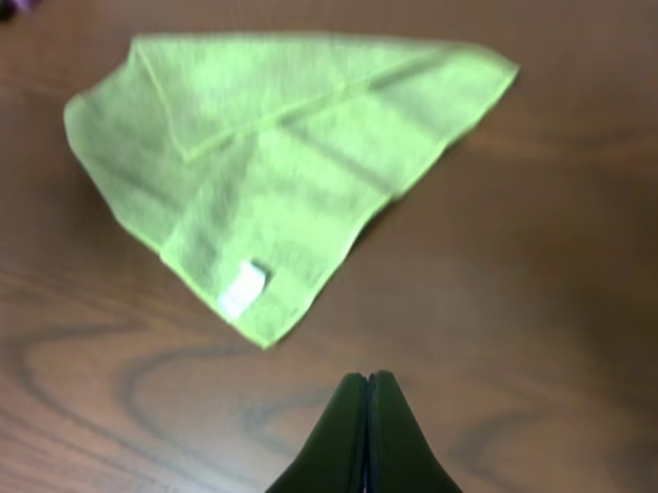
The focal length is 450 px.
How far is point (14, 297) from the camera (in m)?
0.346
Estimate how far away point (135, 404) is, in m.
0.305
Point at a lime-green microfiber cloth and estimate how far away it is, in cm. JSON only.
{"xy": [252, 137], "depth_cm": 36.8}
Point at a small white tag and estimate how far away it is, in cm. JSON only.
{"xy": [243, 292], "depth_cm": 31.8}
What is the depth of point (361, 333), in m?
0.304
